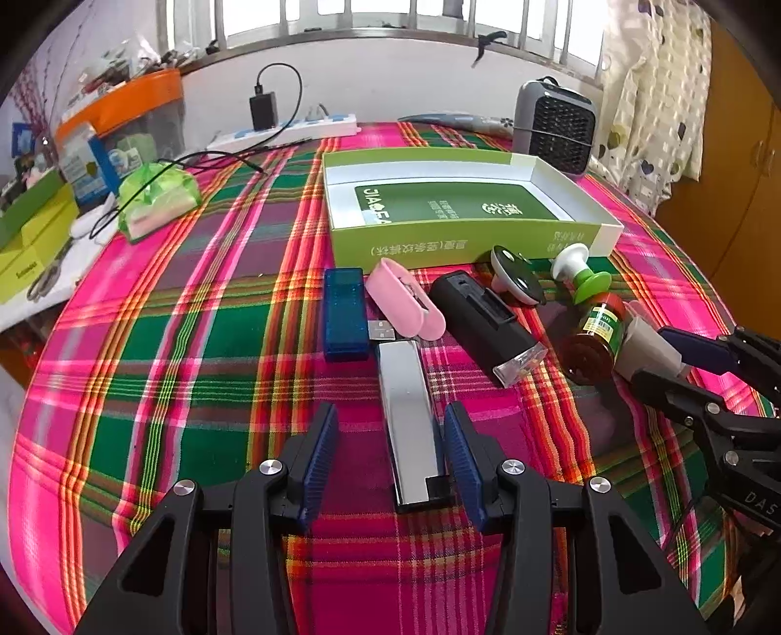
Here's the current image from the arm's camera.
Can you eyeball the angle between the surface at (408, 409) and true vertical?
86 deg.

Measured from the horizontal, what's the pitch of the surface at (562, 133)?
80 deg.

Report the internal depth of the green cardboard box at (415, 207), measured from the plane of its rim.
3.3 cm.

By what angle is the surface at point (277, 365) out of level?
0 deg.

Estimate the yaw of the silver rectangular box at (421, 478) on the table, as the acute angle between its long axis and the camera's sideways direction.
82 deg.

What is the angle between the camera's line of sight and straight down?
41 deg.

